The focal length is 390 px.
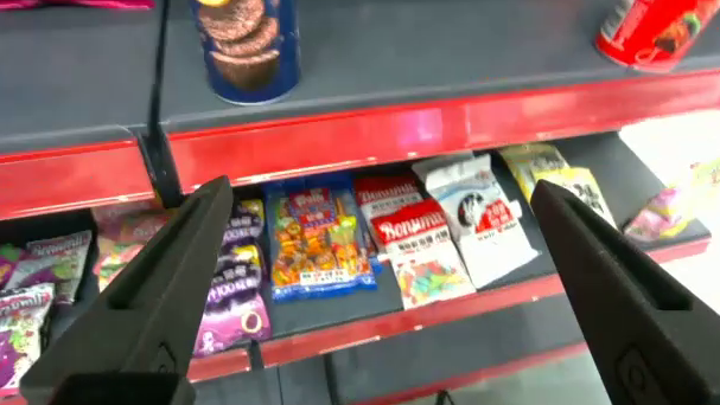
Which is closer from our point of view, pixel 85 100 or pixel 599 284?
pixel 599 284

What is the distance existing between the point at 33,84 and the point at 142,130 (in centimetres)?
9.7

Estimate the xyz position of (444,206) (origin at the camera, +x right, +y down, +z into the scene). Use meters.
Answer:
(0.147, 0.008, 0.676)

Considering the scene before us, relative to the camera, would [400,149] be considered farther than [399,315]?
No

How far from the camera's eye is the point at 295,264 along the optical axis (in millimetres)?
602

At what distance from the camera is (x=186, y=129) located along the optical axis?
9.45 inches

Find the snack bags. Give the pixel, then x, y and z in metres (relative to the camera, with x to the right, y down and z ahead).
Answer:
[320,238], at (-0.065, 0.061, 0.634)

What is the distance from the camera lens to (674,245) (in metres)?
0.735

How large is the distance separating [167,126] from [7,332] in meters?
0.512

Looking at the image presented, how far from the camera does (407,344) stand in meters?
0.951

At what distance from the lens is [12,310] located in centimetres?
53.2

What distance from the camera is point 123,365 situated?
6.4 centimetres

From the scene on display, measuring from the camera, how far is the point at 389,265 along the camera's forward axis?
0.643 meters

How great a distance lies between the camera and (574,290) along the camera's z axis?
10.4cm

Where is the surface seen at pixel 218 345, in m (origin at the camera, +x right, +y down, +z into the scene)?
(-0.201, 0.205, 0.542)

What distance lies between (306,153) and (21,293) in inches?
22.37

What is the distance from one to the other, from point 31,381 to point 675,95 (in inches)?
16.08

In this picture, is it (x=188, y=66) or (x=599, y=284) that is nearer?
(x=599, y=284)
